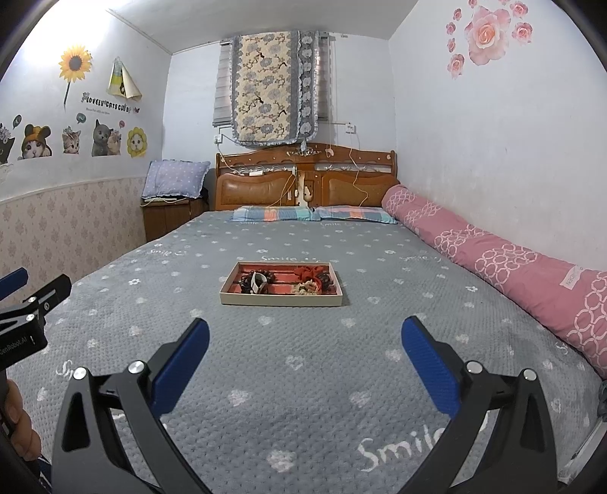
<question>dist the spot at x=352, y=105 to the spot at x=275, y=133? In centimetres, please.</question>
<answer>83cm</answer>
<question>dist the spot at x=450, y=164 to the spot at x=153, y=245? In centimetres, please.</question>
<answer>188cm</answer>
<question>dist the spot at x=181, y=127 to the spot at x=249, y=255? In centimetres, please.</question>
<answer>207cm</answer>
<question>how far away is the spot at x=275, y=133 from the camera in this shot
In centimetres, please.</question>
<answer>204cm</answer>
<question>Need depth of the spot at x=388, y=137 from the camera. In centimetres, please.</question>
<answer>210cm</answer>
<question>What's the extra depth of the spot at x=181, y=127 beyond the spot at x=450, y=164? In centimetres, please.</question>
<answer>82cm</answer>
